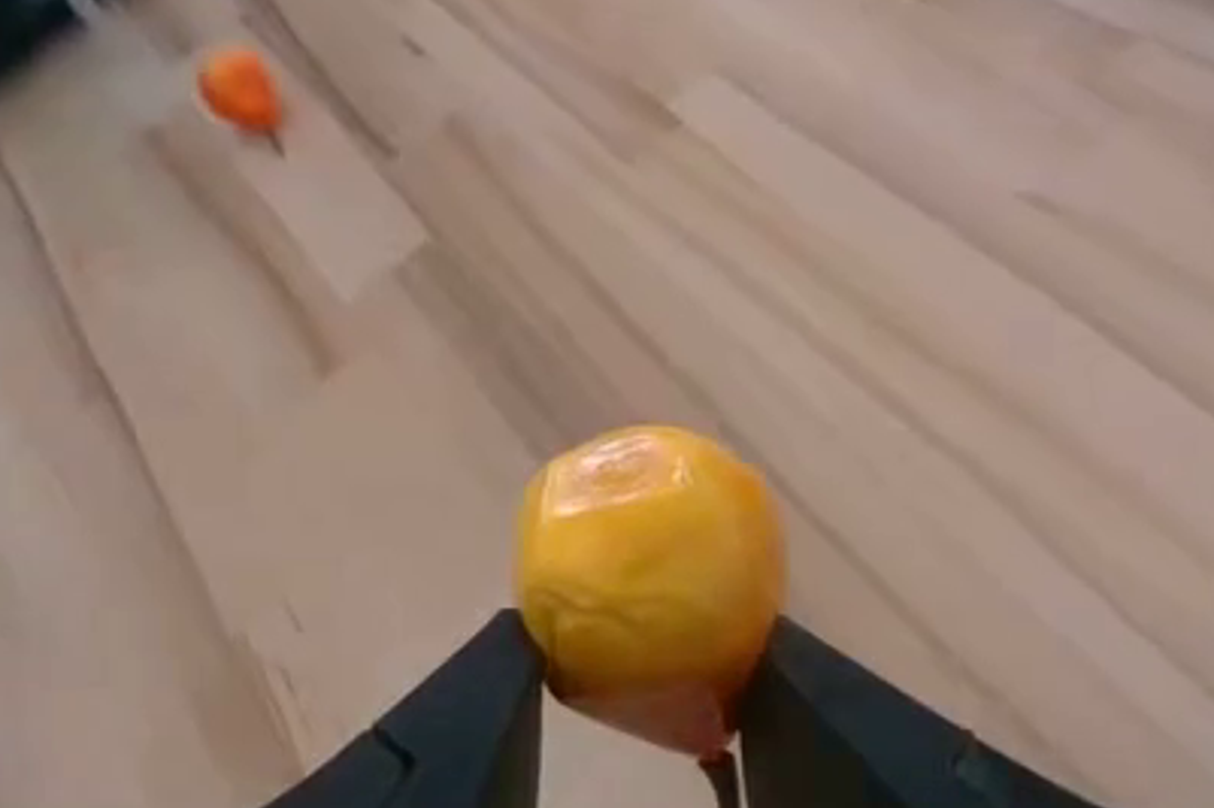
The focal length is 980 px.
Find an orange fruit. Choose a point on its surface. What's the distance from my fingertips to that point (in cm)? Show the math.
Where the fingertips would meet: at (661, 648), depth ~ 10.9 cm
Orange fruit: at (649, 522), depth ~ 9.2 cm
Ahead = object depth - fingertip depth = 9.2 - 10.9 = -1.7 cm
Right of the fingertips ~ -0.3 cm
Down from the fingertips ~ -1.5 cm
Straight-line distance = sqrt(ahead**2 + right**2 + down**2) = sqrt((-1.7)**2 + (-0.3)**2 + (-1.5)**2) = 2.3 cm
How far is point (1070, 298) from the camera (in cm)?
28.1
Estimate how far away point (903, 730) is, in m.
0.075
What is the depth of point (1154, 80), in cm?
30.5
